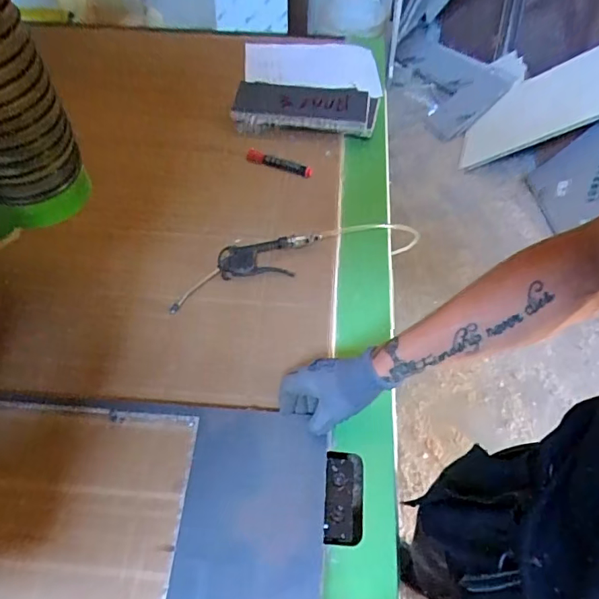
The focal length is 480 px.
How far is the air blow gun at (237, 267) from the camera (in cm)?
77.2
